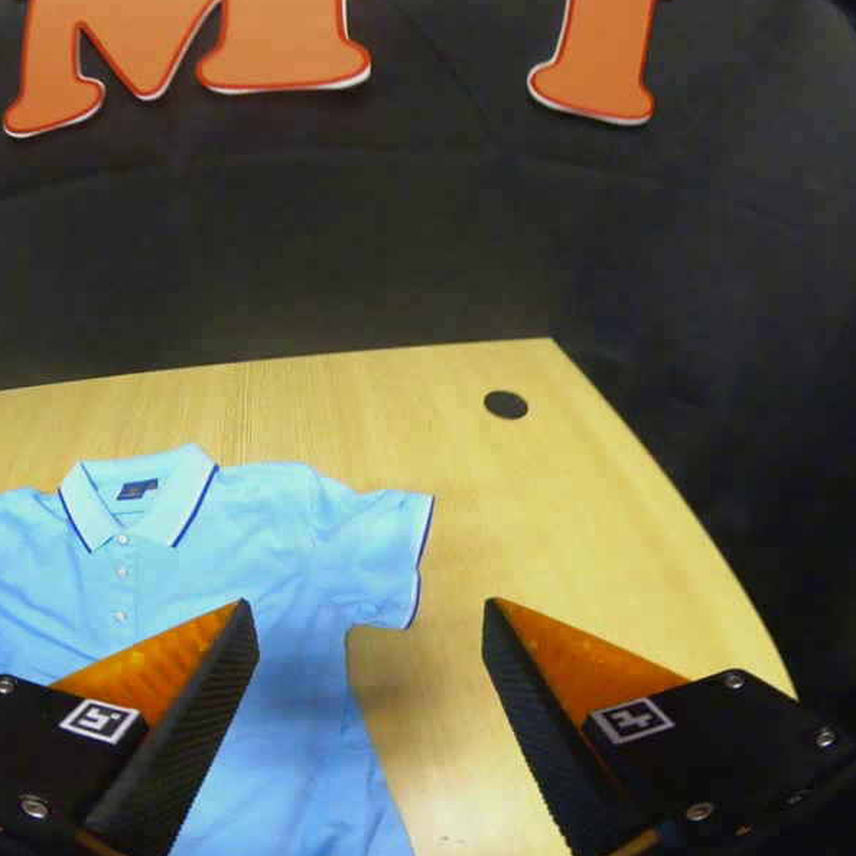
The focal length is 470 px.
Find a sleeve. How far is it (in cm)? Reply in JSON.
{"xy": [367, 524], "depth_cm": 38.0}
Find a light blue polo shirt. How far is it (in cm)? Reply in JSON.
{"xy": [84, 565], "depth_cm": 33.2}
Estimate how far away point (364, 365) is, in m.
0.56
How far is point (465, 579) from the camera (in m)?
0.34
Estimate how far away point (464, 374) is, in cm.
55.0
